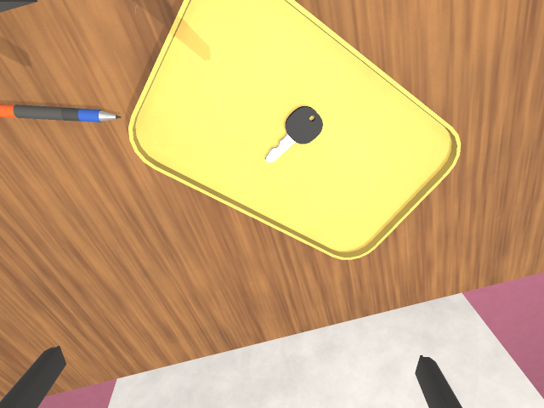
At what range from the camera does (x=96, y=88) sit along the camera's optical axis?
21.4 centimetres

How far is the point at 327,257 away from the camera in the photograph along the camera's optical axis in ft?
1.002

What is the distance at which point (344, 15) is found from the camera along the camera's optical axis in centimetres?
20.4

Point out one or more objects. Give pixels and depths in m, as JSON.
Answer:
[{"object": "tray", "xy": [246, 103], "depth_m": 0.224}, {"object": "key", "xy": [297, 131], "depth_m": 0.234}, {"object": "pen", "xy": [54, 113], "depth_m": 0.211}]

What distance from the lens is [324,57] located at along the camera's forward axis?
0.213 m

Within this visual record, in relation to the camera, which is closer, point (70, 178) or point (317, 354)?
point (70, 178)

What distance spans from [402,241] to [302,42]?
7.67 inches

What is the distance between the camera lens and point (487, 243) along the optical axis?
31.4cm

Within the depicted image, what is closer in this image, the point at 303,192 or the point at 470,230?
the point at 303,192

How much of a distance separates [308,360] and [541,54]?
59.9 cm

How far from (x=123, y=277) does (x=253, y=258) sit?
118 mm

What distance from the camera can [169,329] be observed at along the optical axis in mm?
337

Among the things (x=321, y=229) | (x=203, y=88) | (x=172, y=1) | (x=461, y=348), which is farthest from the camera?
(x=461, y=348)

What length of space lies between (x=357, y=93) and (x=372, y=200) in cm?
9.0

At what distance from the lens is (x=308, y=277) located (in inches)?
12.47

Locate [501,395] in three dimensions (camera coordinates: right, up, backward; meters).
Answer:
(0.359, -0.300, -0.518)

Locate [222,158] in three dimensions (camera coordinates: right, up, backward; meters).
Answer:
(-0.036, 0.033, -0.243)

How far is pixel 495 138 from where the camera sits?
0.844 feet
